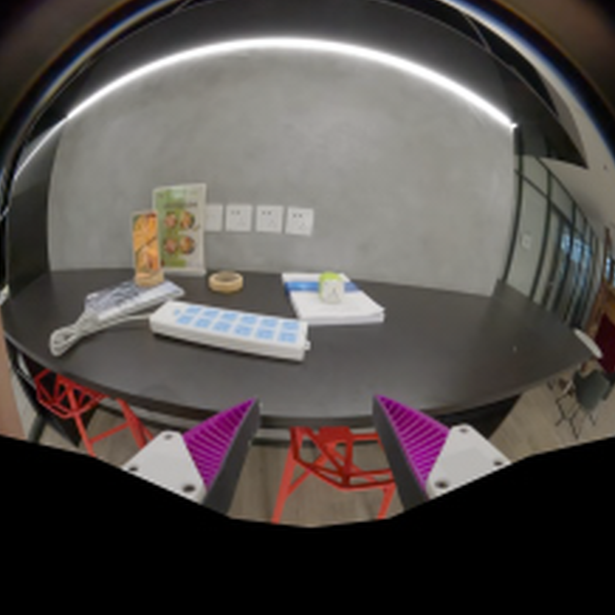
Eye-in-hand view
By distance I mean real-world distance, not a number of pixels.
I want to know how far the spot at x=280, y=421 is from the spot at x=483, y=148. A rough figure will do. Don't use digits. one hundred twenty centimetres
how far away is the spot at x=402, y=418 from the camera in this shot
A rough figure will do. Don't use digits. twelve centimetres
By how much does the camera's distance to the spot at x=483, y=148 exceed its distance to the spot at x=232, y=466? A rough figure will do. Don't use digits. fifty-six centimetres
